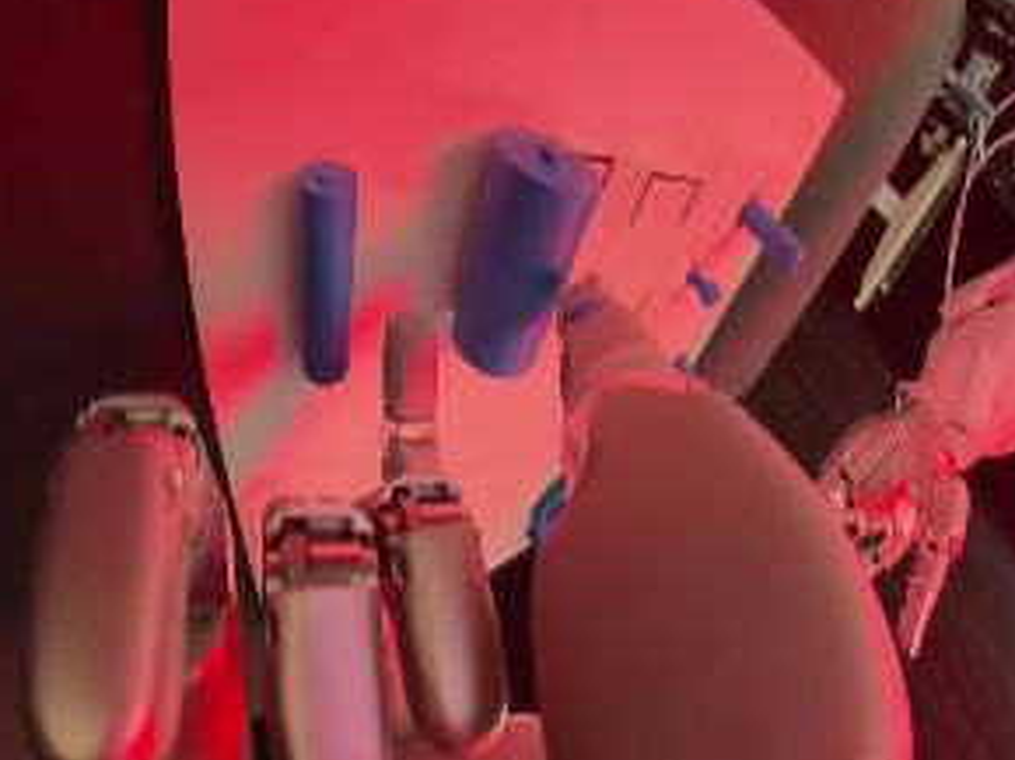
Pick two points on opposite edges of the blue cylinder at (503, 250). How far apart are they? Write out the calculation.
Real span ≈ 3.1 cm
Edge pixels: (466, 242), (568, 265)
Span in the image = √((568 − 466)² + (265 − 242)²) = 105 px
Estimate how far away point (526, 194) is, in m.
0.117
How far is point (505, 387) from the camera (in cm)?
22.1
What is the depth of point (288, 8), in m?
0.071
